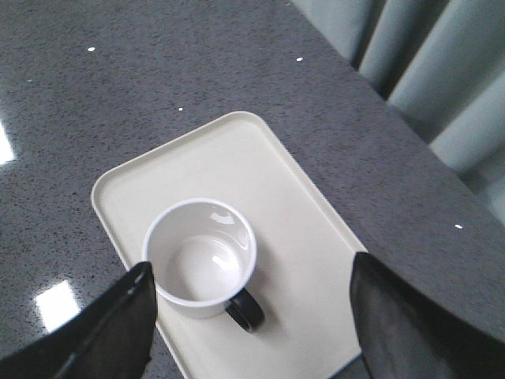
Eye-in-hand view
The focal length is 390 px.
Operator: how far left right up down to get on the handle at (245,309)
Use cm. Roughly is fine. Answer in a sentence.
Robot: The in-plane displacement between the gripper axis and the handle at (245,309) amounts to 1 cm to the left and 14 cm down.
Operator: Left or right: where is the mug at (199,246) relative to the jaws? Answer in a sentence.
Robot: Relative to the gripper, the mug at (199,246) is on the left.
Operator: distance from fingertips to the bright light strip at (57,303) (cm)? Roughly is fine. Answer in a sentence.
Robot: Measured at the fingertips, my distance to the bright light strip at (57,303) is 33 cm.
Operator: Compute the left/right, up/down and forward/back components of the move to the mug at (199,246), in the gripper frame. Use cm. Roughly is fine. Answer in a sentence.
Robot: The fingertips will meet the mug at (199,246) after a gripper-frame move of 6 cm to the left, 14 cm down and 26 cm forward.
